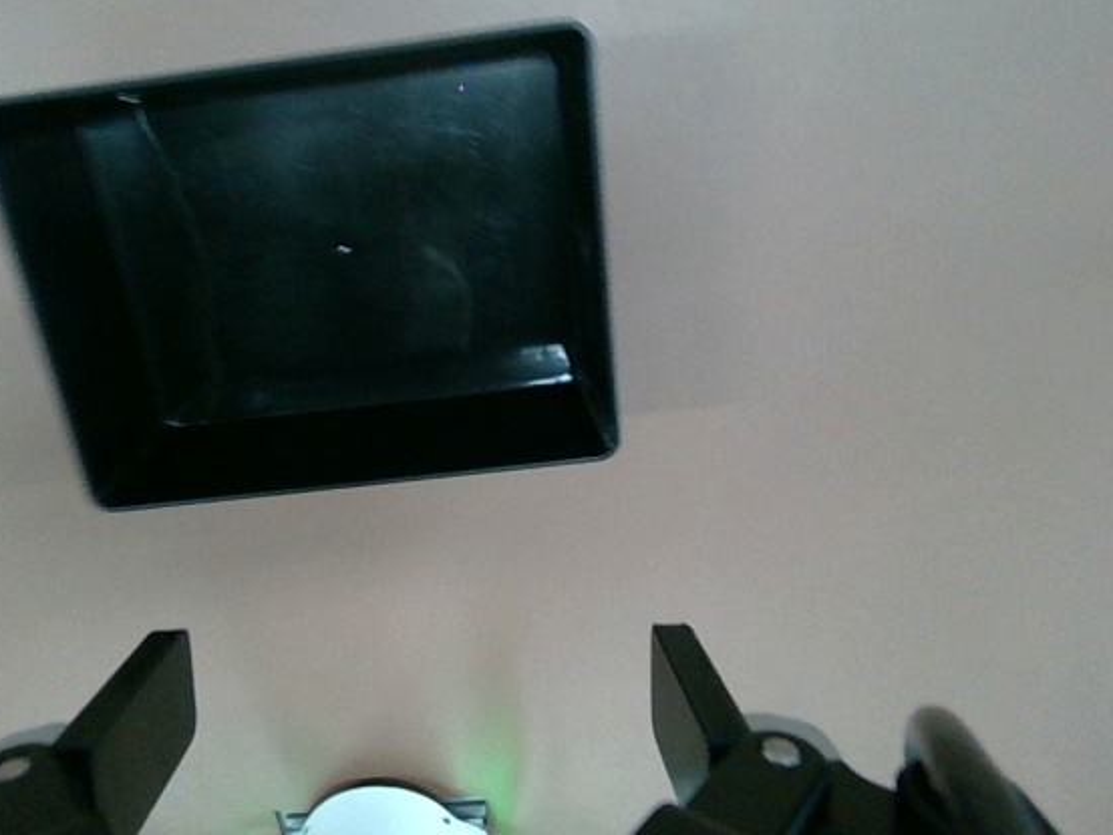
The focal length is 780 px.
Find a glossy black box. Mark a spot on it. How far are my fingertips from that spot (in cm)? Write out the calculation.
Where the fingertips would meet: pixel (422, 638), depth ≈ 16.4 cm
Glossy black box: pixel (310, 272), depth ≈ 52.1 cm
Forward = object depth - fingertip depth = 52.1 - 16.4 = 35.7 cm
Right of the fingertips ≈ -9.8 cm
Down from the fingertips ≈ -11.5 cm
Distance = sqrt(forward^2 + right^2 + down^2) = sqrt(35.7^2 + (-9.8)^2 + (-11.5)^2) = 38.8 cm
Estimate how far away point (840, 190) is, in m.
0.497
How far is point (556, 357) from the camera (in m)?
0.539
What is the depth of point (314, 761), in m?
0.675
